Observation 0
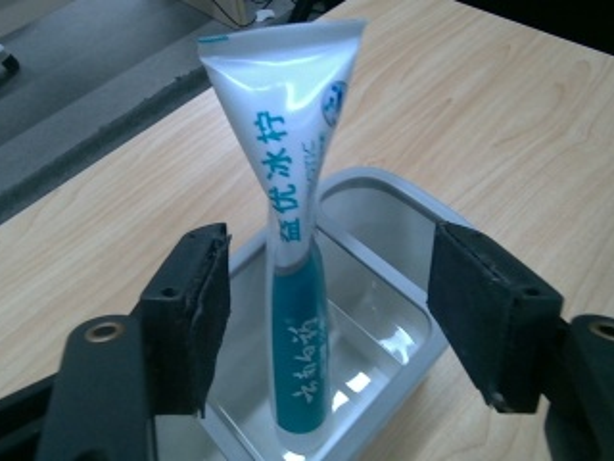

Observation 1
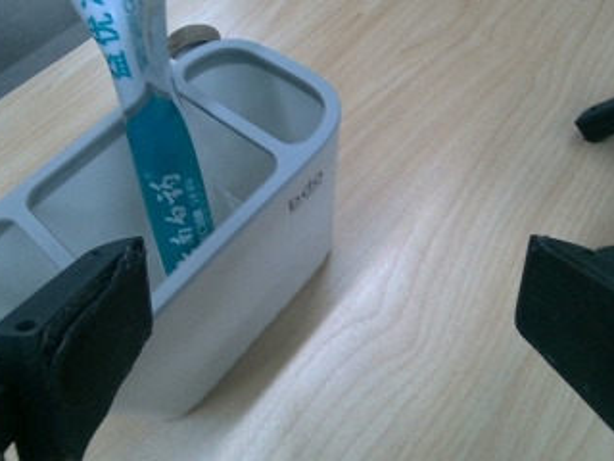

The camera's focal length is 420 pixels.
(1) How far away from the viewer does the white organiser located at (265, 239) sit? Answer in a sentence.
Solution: The depth at the white organiser located at (265, 239) is 15.6cm.
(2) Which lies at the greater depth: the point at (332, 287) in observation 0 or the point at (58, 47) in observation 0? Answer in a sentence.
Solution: Depth comparison of the point at (332, 287) in observation 0 and the point at (58, 47) in observation 0: the farther is the point at (58, 47) in observation 0.
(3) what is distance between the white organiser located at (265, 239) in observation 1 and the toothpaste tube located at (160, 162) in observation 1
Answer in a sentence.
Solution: Taking depth into account, the white organiser located at (265, 239) in observation 1 and the toothpaste tube located at (160, 162) in observation 1 are 4.7cm apart.
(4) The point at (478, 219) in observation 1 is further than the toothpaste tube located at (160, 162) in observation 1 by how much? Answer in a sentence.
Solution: The range offset of the point at (478, 219) in observation 1 beyond the toothpaste tube located at (160, 162) in observation 1 is 11.2cm.
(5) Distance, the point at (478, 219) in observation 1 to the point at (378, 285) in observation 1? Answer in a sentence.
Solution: The distance from the point at (478, 219) in observation 1 to the point at (378, 285) in observation 1 is 7.6cm.
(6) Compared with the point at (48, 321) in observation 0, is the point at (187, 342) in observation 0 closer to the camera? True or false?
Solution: True.
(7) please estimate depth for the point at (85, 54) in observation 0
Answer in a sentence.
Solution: The z-distance from the camera to the point at (85, 54) in observation 0 is 147.2cm.
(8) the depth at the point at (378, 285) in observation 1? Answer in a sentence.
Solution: Relative to the camera, the point at (378, 285) in observation 1 sits at a depth of 24.1cm.
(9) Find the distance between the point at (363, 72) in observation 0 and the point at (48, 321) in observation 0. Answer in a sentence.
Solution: The distance separating the point at (363, 72) in observation 0 and the point at (48, 321) in observation 0 is roughly 33.0cm.
